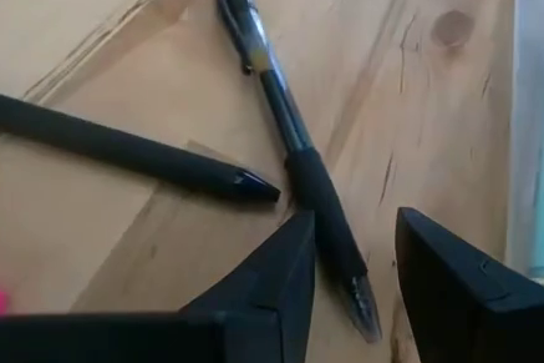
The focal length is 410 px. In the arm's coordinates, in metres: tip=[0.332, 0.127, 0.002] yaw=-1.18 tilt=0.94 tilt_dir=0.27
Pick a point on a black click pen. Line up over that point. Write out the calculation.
Black click pen: at (314, 180)
Going straight down, the gripper lands at: (350, 232)
Offset right in the image ≈ -0.011 m
Offset up in the image ≈ 0.015 m
Image right, in the arm's axes = (cos(yaw), sin(yaw)) = (cos(-1.18), sin(-1.18)) = (0.381, -0.925)
Image up, in the arm's axes = (-sin(yaw), cos(yaw)) = (0.925, 0.381)
Move = offset right × image right + offset up × image up = -0.011 × (0.381, -0.925) + 0.015 × (0.925, 0.381) = (0.010, 0.016) m
Target = tip + move = (0.332, 0.127) + (0.010, 0.016) = (0.342, 0.143) m
Distance to move = √(0.010² + 0.016²) = 0.019 m
Already lined up (within 0.02 m)? 0.019 < 0.02, so yes
